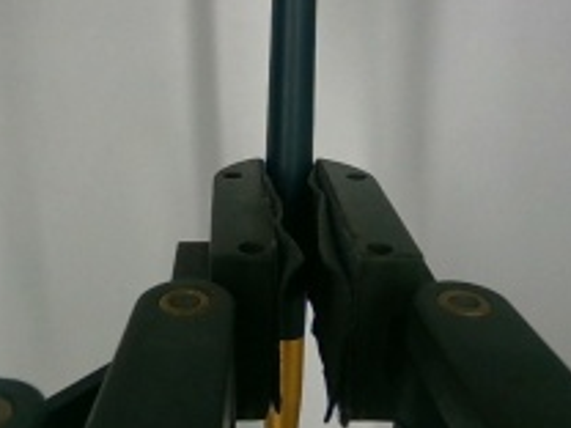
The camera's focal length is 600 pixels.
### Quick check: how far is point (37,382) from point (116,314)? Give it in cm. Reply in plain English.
In the real scene, point (37,382) and point (116,314) are separated by 3.3 cm, point to point.

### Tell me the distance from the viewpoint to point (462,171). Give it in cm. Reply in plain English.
The depth of point (462,171) is 16.5 cm.

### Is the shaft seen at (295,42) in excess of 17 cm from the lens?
No

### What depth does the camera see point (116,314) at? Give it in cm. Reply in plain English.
The distance between the lens and point (116,314) is 16.8 cm.

